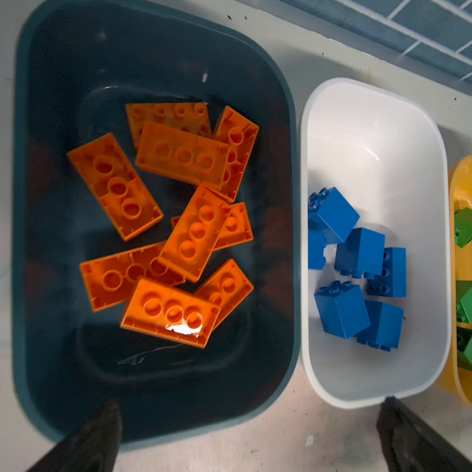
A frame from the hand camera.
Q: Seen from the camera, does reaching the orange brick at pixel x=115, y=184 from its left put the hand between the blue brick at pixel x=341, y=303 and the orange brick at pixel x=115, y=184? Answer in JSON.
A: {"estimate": "no"}
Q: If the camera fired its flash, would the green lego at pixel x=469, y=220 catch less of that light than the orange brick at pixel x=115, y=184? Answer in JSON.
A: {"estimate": "yes"}
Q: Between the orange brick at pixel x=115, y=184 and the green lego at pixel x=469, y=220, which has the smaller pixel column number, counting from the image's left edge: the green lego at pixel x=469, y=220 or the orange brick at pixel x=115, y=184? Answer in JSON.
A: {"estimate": "the orange brick"}
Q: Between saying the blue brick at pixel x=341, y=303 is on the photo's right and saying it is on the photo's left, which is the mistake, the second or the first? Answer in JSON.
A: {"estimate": "the second"}
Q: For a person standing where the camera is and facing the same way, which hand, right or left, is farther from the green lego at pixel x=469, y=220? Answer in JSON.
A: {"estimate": "left"}
